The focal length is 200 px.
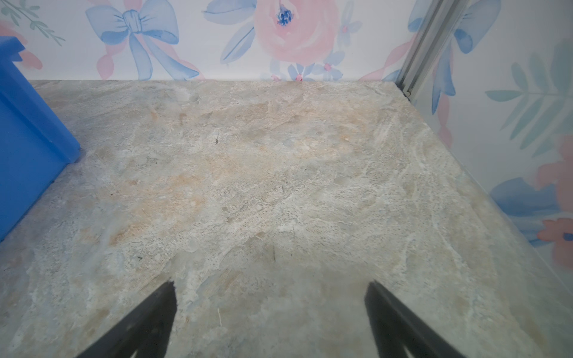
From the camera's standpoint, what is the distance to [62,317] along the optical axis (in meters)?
0.15

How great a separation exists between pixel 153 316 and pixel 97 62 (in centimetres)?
48.2

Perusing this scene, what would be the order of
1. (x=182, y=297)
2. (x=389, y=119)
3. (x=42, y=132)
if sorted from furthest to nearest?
1. (x=389, y=119)
2. (x=42, y=132)
3. (x=182, y=297)

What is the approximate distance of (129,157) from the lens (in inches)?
9.79

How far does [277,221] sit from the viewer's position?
0.20m

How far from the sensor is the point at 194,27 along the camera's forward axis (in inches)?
13.53

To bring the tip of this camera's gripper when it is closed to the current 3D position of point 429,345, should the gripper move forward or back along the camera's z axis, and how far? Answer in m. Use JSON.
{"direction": "back", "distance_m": 0.035}

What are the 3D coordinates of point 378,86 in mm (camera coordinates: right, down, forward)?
(184, -157, 364)

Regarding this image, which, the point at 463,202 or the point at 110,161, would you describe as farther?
the point at 110,161

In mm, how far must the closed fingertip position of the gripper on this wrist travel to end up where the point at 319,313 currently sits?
79

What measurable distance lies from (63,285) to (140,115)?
221mm

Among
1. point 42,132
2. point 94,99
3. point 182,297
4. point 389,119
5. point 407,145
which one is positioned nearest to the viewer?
point 182,297

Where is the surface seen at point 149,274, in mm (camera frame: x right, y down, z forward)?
(-107, 75, 168)

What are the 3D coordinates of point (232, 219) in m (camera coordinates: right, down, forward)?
(-0.044, 0.037, 0.199)

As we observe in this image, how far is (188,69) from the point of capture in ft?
1.27

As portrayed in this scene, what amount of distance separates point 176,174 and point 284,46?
289mm

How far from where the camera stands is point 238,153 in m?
0.25

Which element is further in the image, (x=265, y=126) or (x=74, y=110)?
(x=74, y=110)

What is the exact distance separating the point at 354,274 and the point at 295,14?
1.223ft

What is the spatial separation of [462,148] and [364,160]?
198 millimetres

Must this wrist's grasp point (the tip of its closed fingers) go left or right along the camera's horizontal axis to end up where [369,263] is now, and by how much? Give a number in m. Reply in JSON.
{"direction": "right", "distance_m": 0.080}

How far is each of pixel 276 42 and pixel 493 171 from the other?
1.252 feet

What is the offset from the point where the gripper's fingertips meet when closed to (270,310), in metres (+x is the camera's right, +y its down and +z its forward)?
(-0.006, 0.043, 0.058)

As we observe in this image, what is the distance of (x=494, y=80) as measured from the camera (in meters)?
0.27

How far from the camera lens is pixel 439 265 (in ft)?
0.57

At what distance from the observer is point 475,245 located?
18.6cm

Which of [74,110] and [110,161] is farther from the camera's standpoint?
[74,110]
